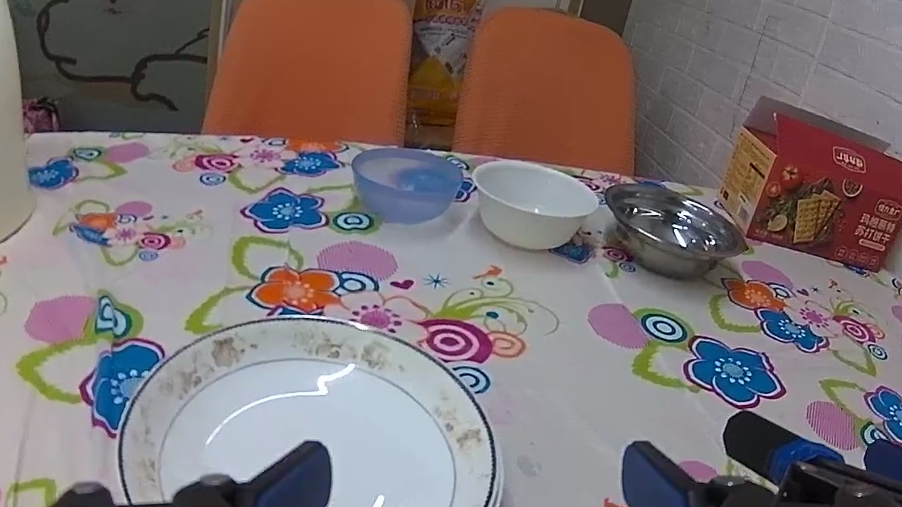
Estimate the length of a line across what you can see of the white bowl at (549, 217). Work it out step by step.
Actual span: about 9.2 cm
Edges: (479, 195), (585, 218)
Span in the image = sqrt((585 - 479)^2 + (218 - 195)^2) = 108 px
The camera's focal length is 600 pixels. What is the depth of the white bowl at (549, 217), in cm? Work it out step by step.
Depth = focal length * actual span / span in the image = 600 * 9.2 / 108 = 51.1 cm
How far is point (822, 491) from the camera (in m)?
0.13
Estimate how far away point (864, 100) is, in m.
0.74
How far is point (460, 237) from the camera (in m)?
0.52
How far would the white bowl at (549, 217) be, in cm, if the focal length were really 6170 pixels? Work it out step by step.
Depth = focal length * actual span / span in the image = 6170 * 9.2 / 108 = 525.6 cm
